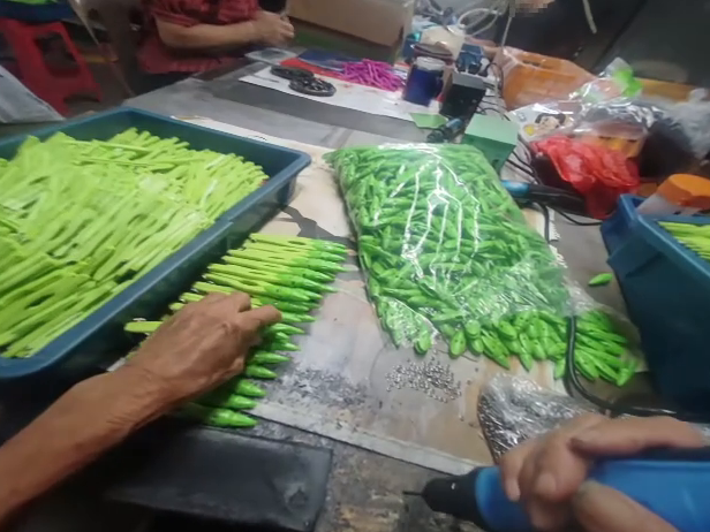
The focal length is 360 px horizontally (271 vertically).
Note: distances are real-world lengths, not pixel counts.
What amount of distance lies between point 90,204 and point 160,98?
1.808 ft

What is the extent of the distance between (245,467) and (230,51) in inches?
55.24

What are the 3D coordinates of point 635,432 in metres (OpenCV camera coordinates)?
(0.105, 0.083, 0.134)

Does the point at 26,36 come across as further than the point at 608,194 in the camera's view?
Yes

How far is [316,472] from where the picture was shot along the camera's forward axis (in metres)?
0.248

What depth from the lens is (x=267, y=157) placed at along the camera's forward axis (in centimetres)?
50.2

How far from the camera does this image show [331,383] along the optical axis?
311mm

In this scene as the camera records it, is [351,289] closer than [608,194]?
Yes

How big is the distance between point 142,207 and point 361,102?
799 millimetres

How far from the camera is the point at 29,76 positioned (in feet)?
5.450

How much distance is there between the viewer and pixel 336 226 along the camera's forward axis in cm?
49.3

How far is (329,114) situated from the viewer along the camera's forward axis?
2.776 feet

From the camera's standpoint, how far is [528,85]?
147.6 cm

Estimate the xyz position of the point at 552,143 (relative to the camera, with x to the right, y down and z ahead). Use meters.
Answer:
(0.454, -0.377, 0.828)

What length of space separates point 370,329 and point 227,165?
334 millimetres

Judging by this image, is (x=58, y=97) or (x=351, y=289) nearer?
(x=351, y=289)

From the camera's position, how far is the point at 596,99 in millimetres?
846

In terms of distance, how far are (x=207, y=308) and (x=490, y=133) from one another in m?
0.619

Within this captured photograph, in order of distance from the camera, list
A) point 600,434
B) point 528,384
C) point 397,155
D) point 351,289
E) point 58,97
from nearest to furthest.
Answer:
point 600,434
point 528,384
point 351,289
point 397,155
point 58,97

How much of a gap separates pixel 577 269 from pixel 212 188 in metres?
0.505

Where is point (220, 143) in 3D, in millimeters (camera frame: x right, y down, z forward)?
(-190, -231, 516)

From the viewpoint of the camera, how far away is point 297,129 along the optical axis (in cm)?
74.5

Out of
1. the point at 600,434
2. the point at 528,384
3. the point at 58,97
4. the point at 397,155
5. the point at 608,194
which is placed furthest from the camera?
the point at 58,97
